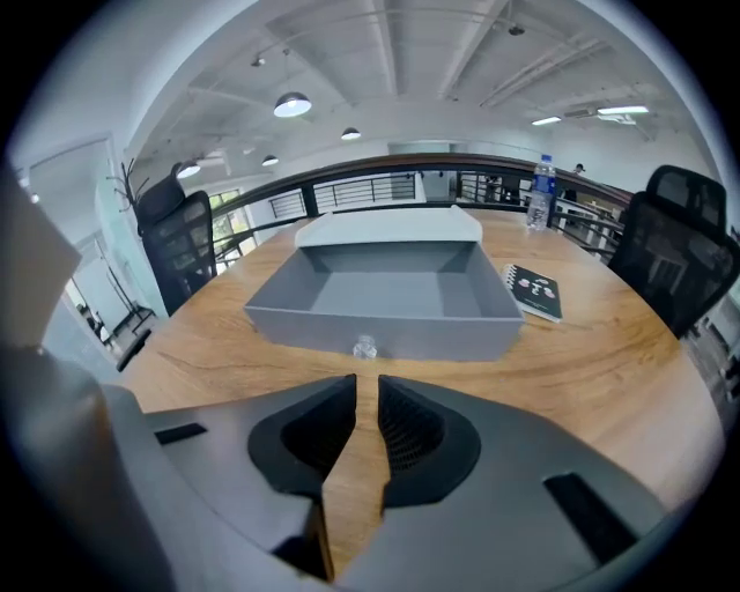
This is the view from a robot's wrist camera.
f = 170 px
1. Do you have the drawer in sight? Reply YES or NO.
YES
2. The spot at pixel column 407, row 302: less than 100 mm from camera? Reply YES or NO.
NO
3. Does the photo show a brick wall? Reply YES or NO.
NO
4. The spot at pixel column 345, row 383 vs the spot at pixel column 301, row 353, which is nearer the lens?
spot at pixel column 345, row 383
